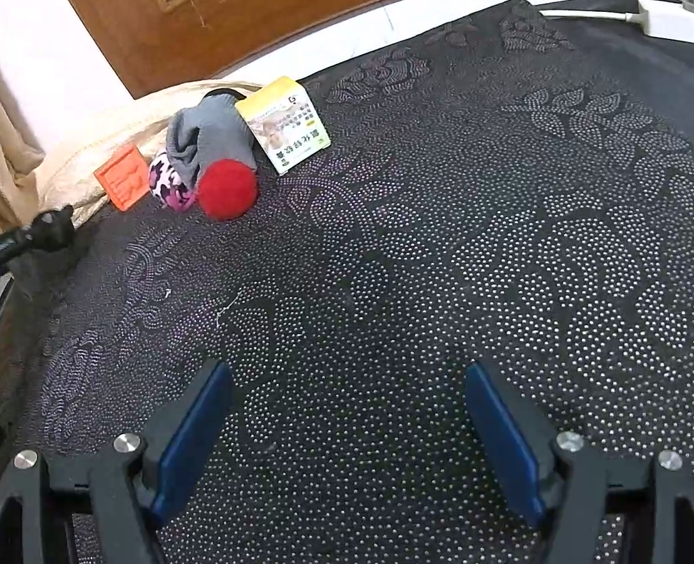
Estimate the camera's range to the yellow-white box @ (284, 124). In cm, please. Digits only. 24.0
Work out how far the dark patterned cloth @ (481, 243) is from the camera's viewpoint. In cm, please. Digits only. 16.2
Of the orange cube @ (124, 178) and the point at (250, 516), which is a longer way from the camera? orange cube @ (124, 178)
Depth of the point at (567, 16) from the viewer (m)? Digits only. 0.266
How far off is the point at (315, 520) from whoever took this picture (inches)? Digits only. 4.6
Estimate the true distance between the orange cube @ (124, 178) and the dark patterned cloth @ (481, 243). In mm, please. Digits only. 357
